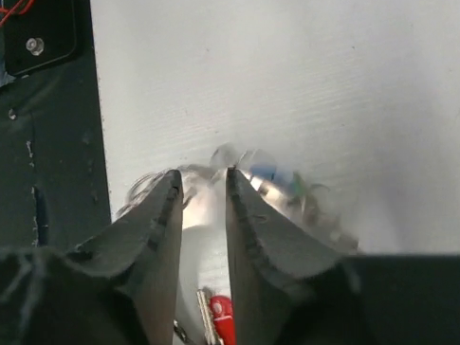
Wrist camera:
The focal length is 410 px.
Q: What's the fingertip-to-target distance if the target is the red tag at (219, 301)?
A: Roughly 119 mm.
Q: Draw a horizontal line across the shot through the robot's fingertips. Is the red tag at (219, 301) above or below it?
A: Below.
